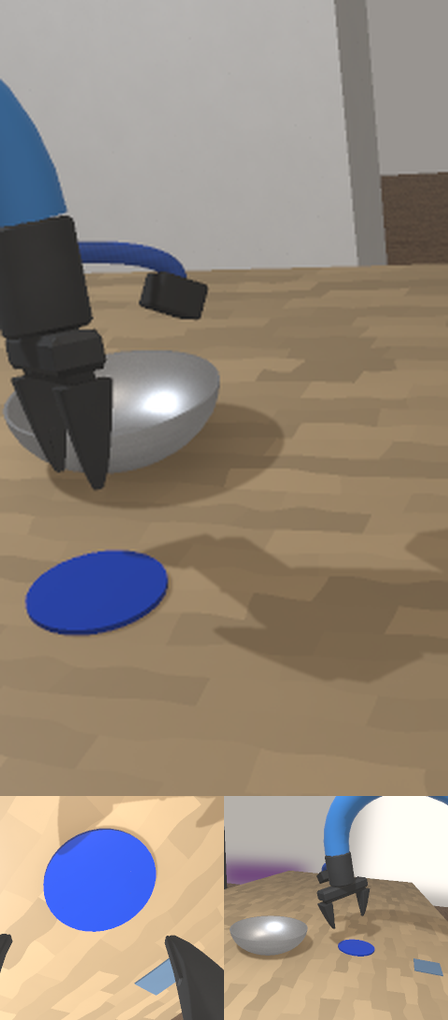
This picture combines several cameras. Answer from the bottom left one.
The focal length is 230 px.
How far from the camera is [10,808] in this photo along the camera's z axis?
0.424ft

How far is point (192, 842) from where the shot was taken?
18.3 centimetres

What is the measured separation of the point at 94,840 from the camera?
0.509 feet

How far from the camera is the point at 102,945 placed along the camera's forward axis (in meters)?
0.222

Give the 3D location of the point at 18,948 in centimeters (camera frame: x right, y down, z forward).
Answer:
(-8.5, 3.8, 19.7)

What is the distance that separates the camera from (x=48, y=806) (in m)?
0.136

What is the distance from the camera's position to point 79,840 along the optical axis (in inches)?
5.99

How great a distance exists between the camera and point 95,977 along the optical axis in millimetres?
249

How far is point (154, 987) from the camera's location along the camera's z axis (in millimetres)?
294

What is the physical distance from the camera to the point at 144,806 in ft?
0.506

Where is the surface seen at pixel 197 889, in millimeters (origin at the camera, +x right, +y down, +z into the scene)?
(84, -17, 216)
